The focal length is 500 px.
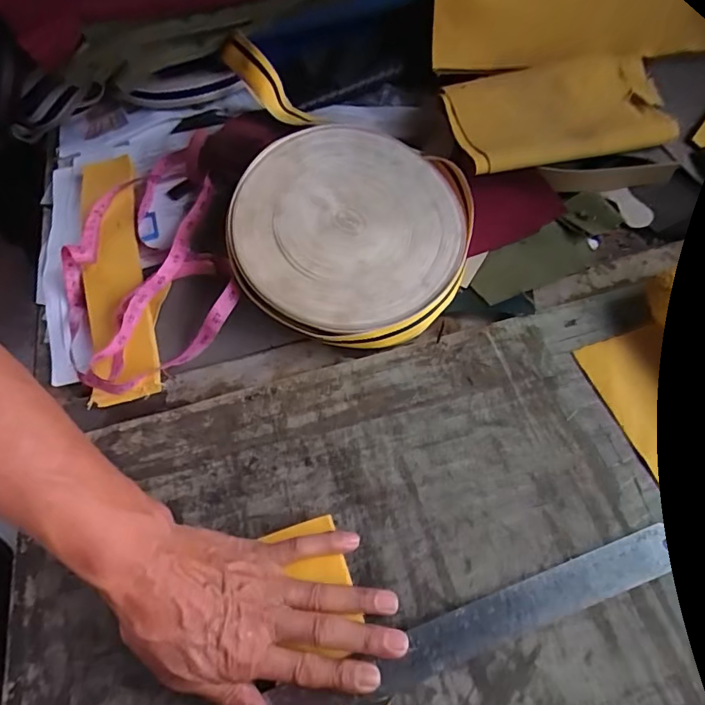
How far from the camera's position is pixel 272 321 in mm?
455

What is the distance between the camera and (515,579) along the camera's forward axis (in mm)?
336

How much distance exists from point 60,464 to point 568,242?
19.10 inches

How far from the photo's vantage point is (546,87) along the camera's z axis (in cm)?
53.5

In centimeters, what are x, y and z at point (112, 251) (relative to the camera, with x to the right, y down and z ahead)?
(-24.2, -10.2, 50.3)

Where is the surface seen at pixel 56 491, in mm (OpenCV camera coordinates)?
(-150, 70, 253)

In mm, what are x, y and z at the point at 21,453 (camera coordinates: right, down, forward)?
(-161, 49, 243)

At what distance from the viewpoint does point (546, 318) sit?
1.461 ft

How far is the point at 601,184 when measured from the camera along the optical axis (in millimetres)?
538

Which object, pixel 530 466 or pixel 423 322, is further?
pixel 423 322

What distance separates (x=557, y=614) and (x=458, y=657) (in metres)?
0.072

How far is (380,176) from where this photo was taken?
1.577 ft

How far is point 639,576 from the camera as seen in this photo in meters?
0.336

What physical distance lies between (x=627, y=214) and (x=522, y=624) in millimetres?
407

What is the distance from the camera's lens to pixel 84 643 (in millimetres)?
333

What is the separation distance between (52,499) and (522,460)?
0.309 metres

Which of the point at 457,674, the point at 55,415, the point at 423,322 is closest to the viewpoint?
the point at 55,415

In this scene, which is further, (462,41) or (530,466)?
(462,41)

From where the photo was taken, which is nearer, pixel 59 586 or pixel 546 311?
pixel 59 586

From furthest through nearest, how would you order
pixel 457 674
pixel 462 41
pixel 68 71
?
pixel 462 41, pixel 68 71, pixel 457 674

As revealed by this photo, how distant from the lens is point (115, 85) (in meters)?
0.549

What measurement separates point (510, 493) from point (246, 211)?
1.081 feet

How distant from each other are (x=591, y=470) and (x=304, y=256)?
0.290 metres
